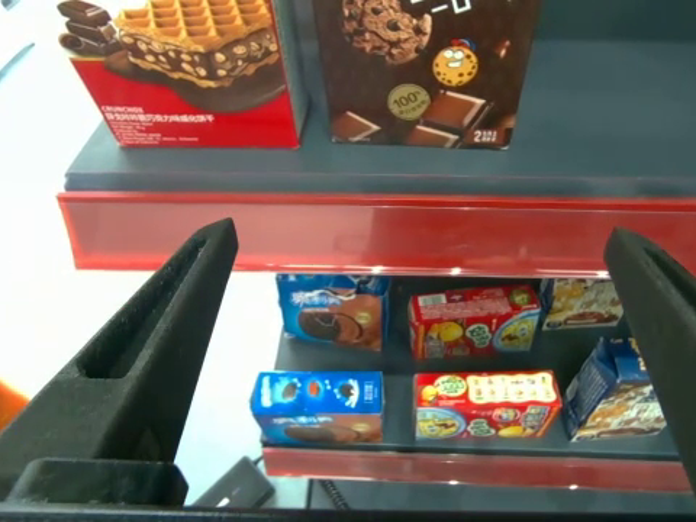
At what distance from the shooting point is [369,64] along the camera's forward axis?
204 mm

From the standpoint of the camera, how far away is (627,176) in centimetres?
21.1

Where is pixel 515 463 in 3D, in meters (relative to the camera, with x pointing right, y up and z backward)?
(0.181, -0.219, -0.496)

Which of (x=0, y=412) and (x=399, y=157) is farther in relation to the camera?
(x=0, y=412)

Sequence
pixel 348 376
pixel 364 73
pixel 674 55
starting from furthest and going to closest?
pixel 348 376 → pixel 674 55 → pixel 364 73

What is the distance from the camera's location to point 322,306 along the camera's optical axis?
55.1 cm

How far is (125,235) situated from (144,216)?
1.6 centimetres

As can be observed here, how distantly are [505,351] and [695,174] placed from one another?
383 mm

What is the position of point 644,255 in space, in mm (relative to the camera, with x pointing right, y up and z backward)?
(70, 1, -106)

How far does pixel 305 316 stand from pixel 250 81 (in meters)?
0.380

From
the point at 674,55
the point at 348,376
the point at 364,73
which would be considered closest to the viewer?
the point at 364,73

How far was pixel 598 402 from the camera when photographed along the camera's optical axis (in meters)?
0.430

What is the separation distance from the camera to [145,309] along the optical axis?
3.80 inches

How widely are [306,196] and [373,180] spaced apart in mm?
32

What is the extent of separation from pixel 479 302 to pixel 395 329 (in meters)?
0.121

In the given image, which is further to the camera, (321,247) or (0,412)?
(0,412)

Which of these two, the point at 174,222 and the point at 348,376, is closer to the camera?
the point at 174,222

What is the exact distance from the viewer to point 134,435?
0.259 ft

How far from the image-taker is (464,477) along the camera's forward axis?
1.706 feet

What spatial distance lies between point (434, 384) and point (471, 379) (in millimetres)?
39

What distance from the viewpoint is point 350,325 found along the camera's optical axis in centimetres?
56.5

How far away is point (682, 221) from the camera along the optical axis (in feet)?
0.674

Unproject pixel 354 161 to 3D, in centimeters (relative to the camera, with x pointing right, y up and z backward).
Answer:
(0.4, 4.8, -23.0)
